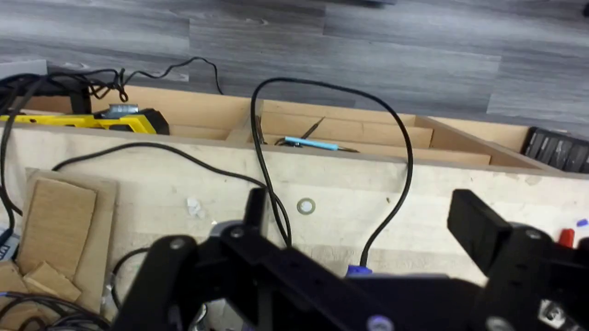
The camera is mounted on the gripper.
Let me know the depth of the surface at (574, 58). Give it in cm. 147.9 cm.
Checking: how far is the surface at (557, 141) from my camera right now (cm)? 116.6 cm.
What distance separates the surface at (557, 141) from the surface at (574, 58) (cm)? 58.8 cm.
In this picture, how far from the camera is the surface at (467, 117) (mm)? 1533 mm.
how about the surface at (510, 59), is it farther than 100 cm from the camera Yes.
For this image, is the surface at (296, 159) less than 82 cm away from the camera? Yes.
